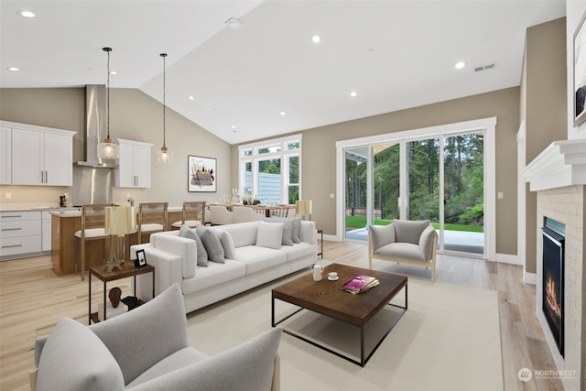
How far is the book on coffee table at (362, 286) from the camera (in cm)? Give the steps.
Edge pixels: (344, 291), (374, 277)
Actual size ≈ 30.9 cm
Size in the image = sqrt((374 - 344)^2 + (291 - 277)^2) = 33 px
Focal length ≈ 270 px
Depth = focal length * actual size / size in the image = 270 * 30.9 / 33 = 252.8 cm
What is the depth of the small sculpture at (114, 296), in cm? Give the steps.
Edge pixels: (116, 286), (113, 308)
Actual size ≈ 19.4 cm
Size in the image = sqrt((116 - 113)^2 + (308 - 286)^2) = 22 px
Depth = focal length * actual size / size in the image = 270 * 19.4 / 22 = 238.1 cm
